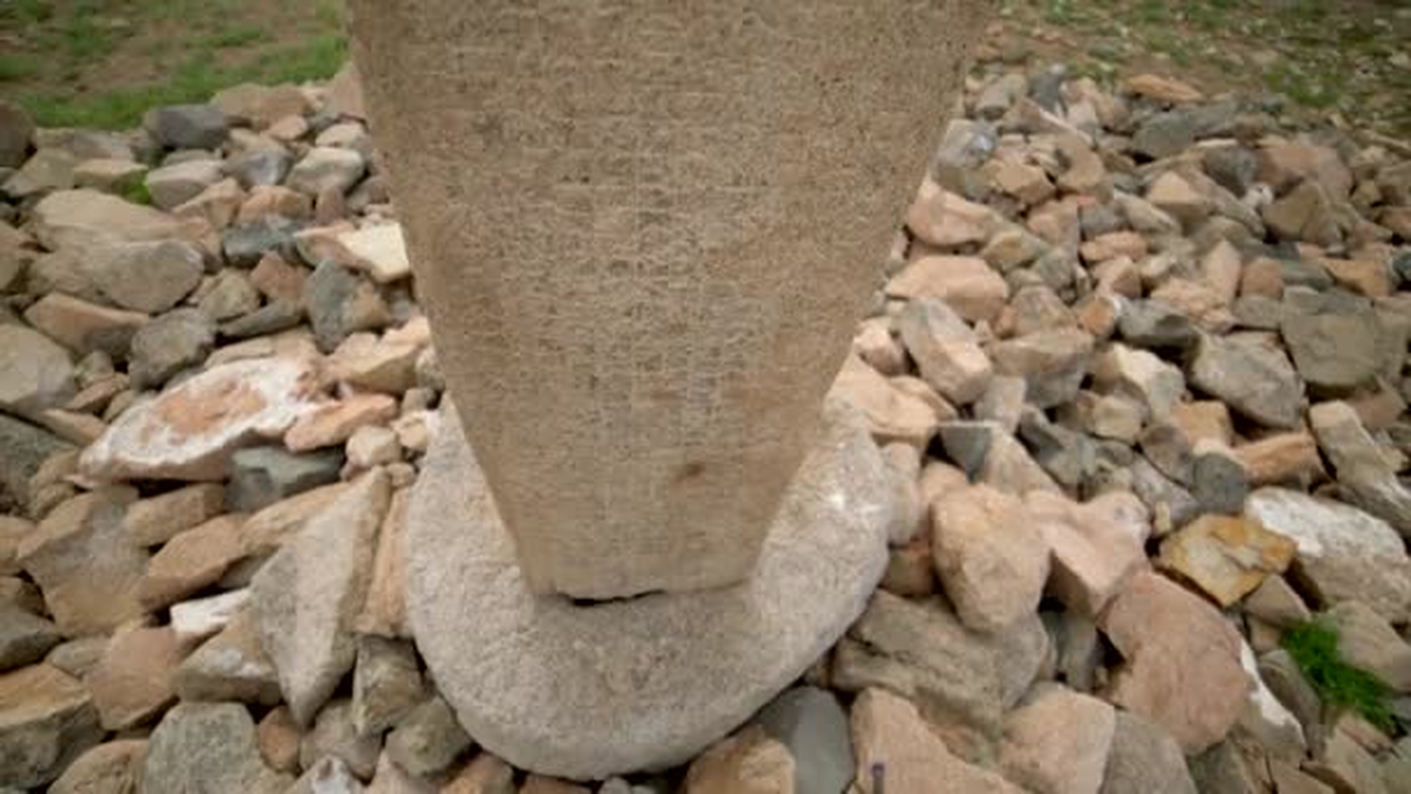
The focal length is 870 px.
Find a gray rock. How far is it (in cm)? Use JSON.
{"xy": [319, 595], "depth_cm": 143.4}
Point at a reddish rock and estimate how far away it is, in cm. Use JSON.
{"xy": [1175, 662], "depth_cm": 152.0}
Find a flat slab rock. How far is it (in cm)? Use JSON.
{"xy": [639, 641], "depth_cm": 129.9}
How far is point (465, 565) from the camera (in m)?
1.368
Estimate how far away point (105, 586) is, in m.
1.644
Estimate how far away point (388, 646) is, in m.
1.385
